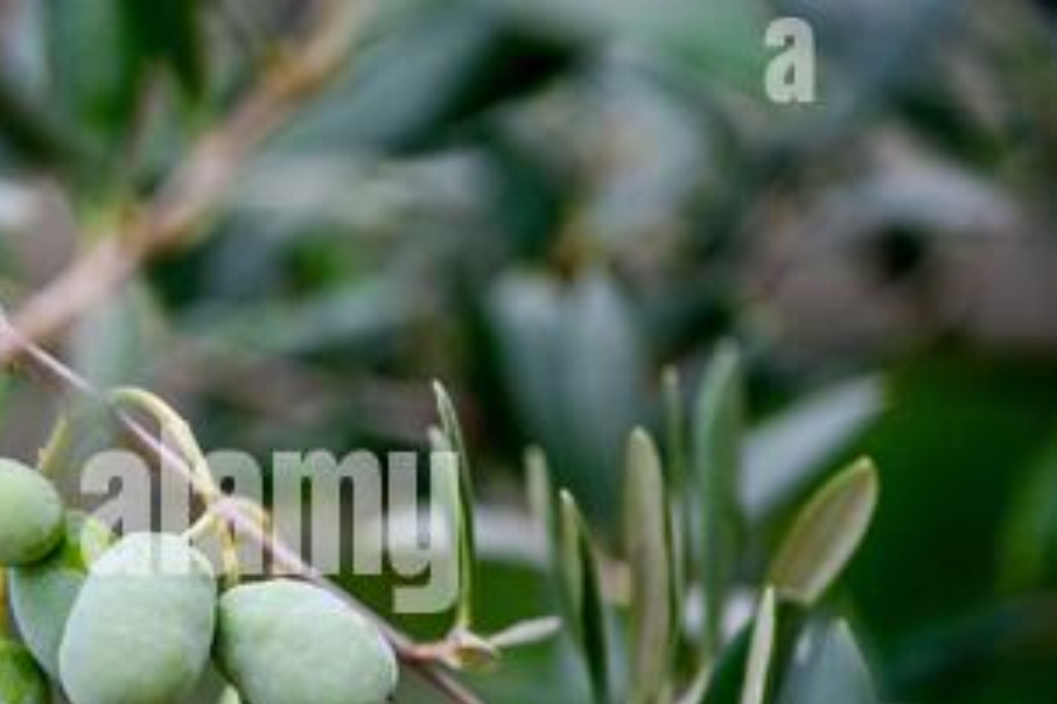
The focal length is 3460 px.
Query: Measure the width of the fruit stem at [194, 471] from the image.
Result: 0.2 centimeters
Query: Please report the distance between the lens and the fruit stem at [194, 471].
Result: 31.3 centimeters
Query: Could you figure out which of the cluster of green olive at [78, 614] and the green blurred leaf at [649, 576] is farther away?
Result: the green blurred leaf
